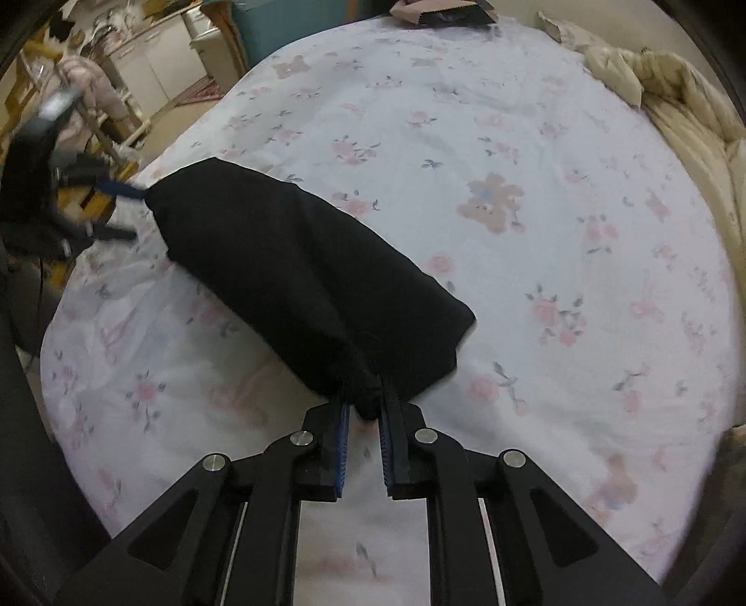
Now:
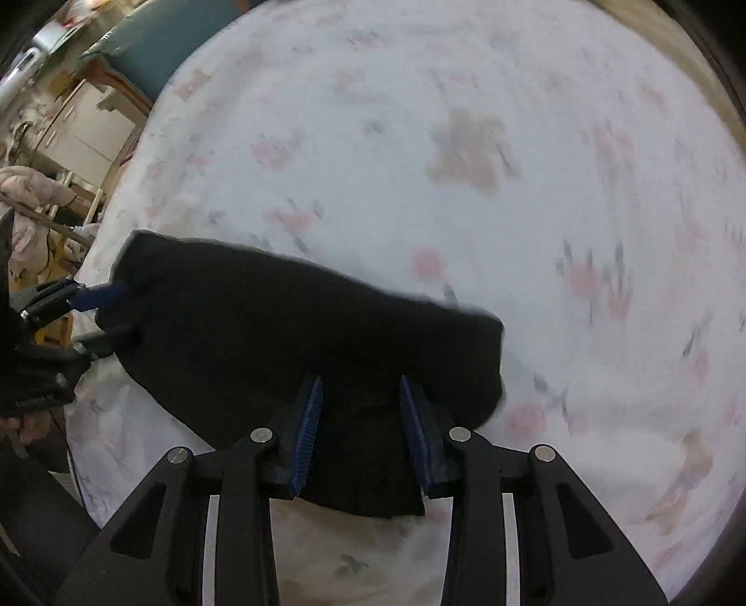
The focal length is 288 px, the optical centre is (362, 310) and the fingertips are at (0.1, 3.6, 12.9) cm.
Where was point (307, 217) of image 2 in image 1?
[366, 207]
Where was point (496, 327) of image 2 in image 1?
[470, 315]
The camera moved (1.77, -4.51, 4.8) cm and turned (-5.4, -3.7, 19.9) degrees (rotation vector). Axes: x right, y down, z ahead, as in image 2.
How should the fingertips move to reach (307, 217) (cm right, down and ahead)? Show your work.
In image 1: (366, 207)
Lens distortion: small
Corrected for the turn = (366, 207) rotated by (5.4, 3.7, -19.9) degrees = (343, 178)
Parallax in y = 178 - 217 = -39 px
Pixels from centre = 178 - 310 = -132 px
Depth = (focal length · move down - pixels from centre · move ahead) / parallax = (288 · (-4.51) - (-132) · 4.8) / (-39) = (-1298.88 - (-633.6)) / (-39) = -665.28 / (-39) = 17.1 cm
Right of the camera ≈ -3.4 cm
Down from the camera ≈ -5.8 cm
Offset = (right, down, depth) - fingertips = (-3.4, -5.8, 17.1) - (0.1, 3.6, 12.9) = (-3.5, -9.4, 4.2) cm
Between the fingers? no
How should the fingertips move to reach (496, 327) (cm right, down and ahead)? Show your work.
In image 1: (470, 315)
Lens distortion: small
Corrected for the turn = (470, 315) rotated by (5.4, 3.7, -19.9) degrees = (483, 246)
Parallax in y = 246 - 327 = -81 px
Pixels from centre = 246 - 310 = -64 px
Depth = (focal length · move down - pixels from centre · move ahead) / parallax = (288 · (-4.51) - (-64) · 4.8) / (-81) = (-1298.88 - (-307.2)) / (-81) = -991.68 / (-81) = 12.2 cm
Right of the camera ≈ 6.1 cm
Down from the camera ≈ 0.8 cm
Offset = (right, down, depth) - fingertips = (6.1, 0.8, 12.2) - (0.1, 3.6, 12.9) = (6.0, -2.8, -0.7) cm
Between the fingers? no
